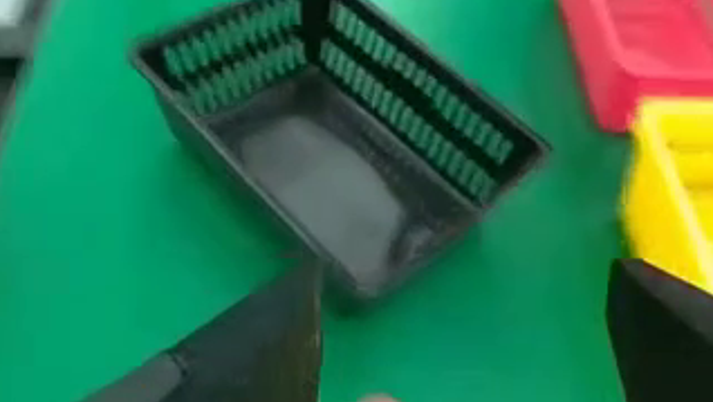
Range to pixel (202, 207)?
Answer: 32.6 centimeters
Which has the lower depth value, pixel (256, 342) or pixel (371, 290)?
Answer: Pixel (256, 342)
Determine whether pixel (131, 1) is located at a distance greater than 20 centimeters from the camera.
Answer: Yes
